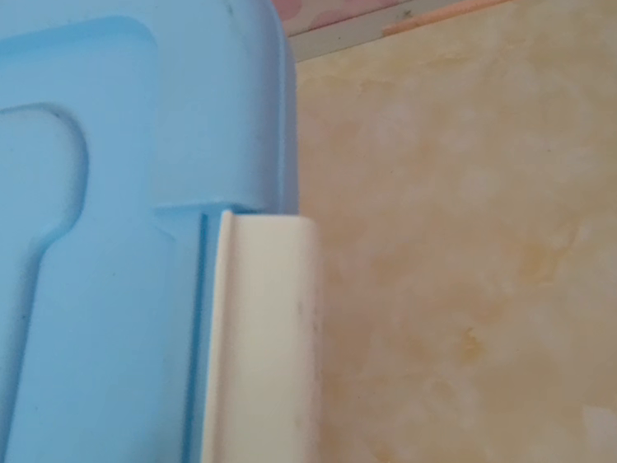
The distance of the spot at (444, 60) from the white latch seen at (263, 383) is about 26.5 centimeters.
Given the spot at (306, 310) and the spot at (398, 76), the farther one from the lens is the spot at (398, 76).
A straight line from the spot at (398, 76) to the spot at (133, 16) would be 21.7 centimeters long.
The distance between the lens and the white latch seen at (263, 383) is 9.6 centimeters.
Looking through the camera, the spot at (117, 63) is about 13.1 centimeters away.
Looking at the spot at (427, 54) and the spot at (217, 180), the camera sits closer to the spot at (217, 180).
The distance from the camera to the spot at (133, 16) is 12.9 centimeters.
